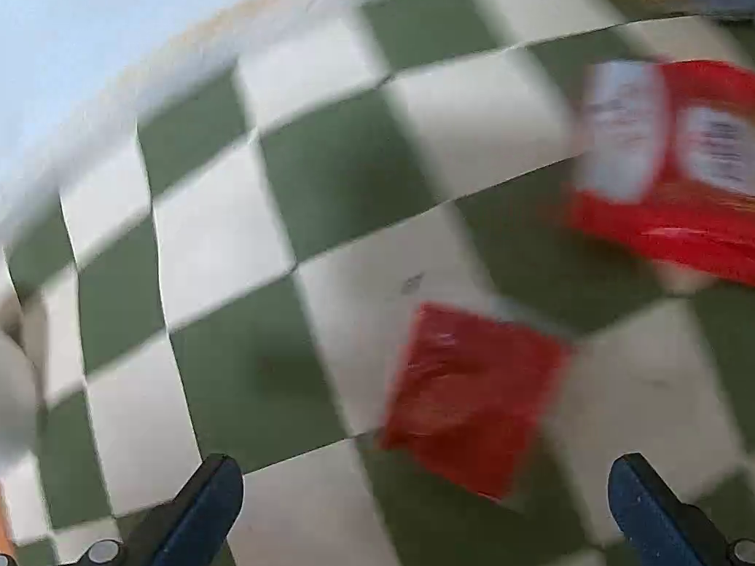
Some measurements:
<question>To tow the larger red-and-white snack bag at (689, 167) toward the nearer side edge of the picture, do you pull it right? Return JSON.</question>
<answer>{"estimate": "yes"}</answer>
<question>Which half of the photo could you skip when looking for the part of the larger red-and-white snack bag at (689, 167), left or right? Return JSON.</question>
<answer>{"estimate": "left"}</answer>
